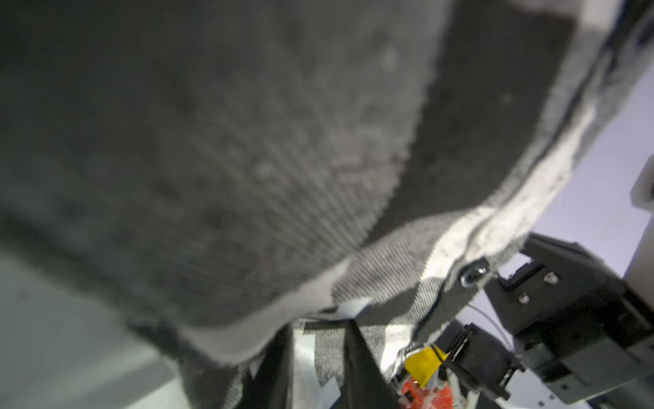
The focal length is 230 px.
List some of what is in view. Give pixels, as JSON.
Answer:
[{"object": "shirt", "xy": [248, 159]}]

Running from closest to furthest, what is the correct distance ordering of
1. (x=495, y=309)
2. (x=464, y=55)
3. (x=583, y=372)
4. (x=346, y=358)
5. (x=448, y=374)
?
(x=464, y=55) < (x=346, y=358) < (x=583, y=372) < (x=495, y=309) < (x=448, y=374)

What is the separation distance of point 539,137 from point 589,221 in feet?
2.244

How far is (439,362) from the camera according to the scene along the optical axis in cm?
40.5

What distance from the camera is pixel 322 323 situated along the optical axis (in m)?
0.088

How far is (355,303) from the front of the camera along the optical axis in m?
0.084

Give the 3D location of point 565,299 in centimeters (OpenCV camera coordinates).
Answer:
(15.5, 5.8, 14.6)

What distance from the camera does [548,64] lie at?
0.143 ft

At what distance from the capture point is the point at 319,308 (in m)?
0.079

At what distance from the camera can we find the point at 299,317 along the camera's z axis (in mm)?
78

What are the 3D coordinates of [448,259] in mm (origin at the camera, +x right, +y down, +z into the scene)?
(48, 20, 87)

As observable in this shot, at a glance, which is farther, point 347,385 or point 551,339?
point 551,339

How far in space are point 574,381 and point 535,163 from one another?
6.65 inches

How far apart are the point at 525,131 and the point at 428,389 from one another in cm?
50.3

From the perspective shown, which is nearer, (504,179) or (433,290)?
(504,179)

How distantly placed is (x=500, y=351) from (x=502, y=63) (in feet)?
1.675

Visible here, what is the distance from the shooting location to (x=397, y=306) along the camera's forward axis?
3.75 inches

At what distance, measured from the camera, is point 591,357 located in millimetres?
132
